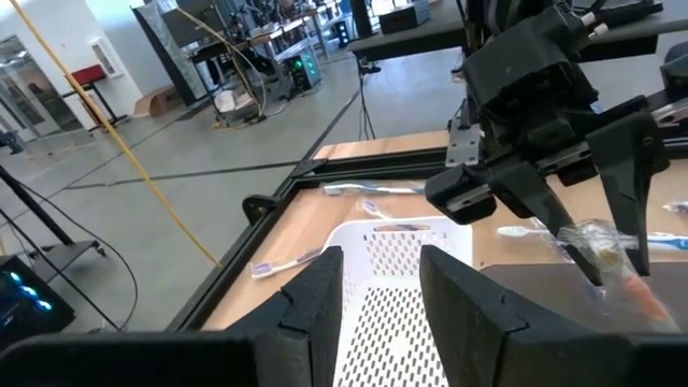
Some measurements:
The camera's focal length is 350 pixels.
In the wrist camera image, does the gripper need to move up or down to point straight at the white basket at 388,356?
down
How far left or right of the fingertips is the white basket at 388,356 (cm)?
right 2.9 cm
How far ahead of the fingertips, in the direction they point, is the white basket at 388,356 (cm)?
approximately 15.9 cm
